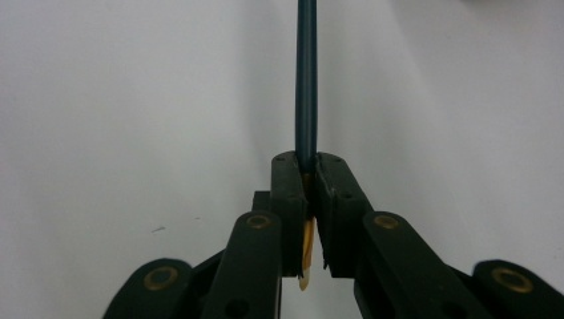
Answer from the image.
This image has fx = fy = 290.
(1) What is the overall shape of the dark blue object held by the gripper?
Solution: long, thin and straight
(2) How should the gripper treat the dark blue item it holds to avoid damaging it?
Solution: grip gently, don't bend it
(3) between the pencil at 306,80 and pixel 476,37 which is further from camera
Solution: pixel 476,37
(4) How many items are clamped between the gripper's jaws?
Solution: one
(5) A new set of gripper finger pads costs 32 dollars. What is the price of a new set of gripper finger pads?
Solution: 32 dollars
